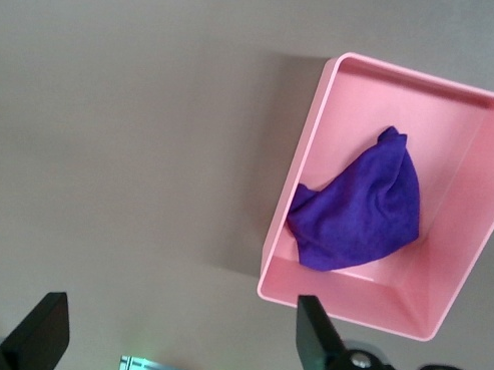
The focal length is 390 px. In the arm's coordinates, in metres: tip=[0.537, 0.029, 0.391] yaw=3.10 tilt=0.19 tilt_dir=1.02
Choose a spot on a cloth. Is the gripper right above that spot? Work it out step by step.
Cloth: pixel (356, 221)
Spot straight below the gripper: (228, 125)
Error right in the image ≈ 0.180 m
Error up in the image ≈ -0.130 m
Image right, in the arm's axes = (cos(yaw), sin(yaw)) = (cos(3.10), sin(3.10)) = (-0.999, 0.042)
Image up, in the arm's axes = (-sin(yaw), cos(yaw)) = (-0.042, -0.999)
Move = error right × image right + error up × image up = 0.180 × (-0.999, 0.042) + (-0.130) × (-0.042, -0.999) = (-0.174, 0.137) m
New position = tip + move = (0.537, 0.029) + (-0.174, 0.137) = (0.363, 0.166) m
Length of the move = √((-0.174)² + 0.137²) = 0.221 m
Lined up (within 0.02 m)? 0.221 ≥ 0.02, so no
